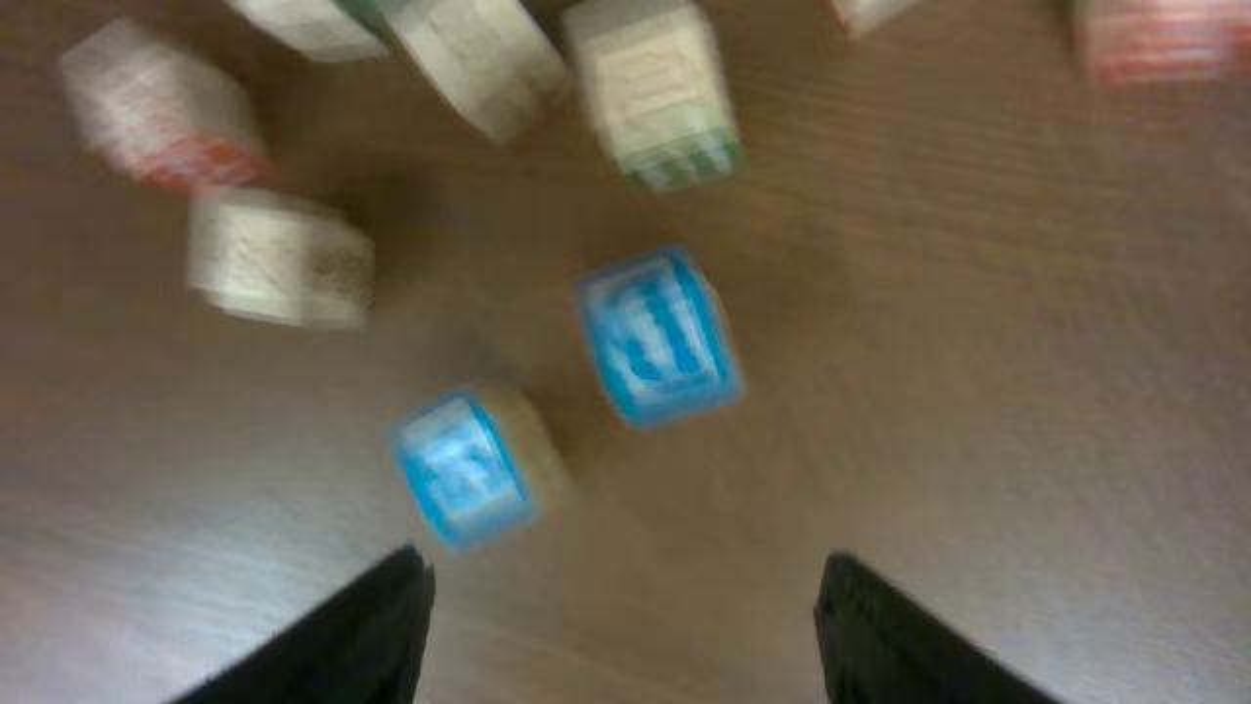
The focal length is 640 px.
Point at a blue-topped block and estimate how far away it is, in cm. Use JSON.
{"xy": [649, 309], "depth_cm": 15.3}
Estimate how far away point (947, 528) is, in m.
0.169
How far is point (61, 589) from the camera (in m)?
0.247
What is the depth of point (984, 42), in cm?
16.3
